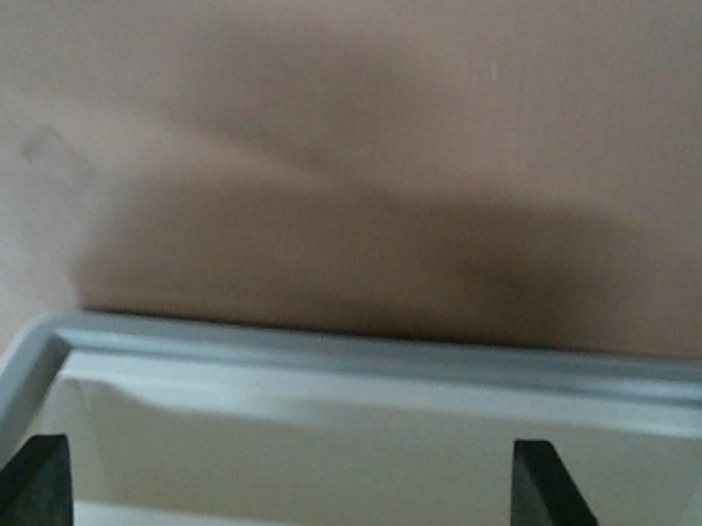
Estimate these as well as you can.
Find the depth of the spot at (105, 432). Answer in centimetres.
32.1 centimeters.
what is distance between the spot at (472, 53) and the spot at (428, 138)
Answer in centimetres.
3.2 centimeters.
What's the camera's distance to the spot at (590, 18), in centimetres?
20.0 centimeters.
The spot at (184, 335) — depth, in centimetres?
29.6 centimeters.
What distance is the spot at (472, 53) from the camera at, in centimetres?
21.1 centimeters.
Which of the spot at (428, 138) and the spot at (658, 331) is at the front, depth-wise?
The spot at (428, 138).
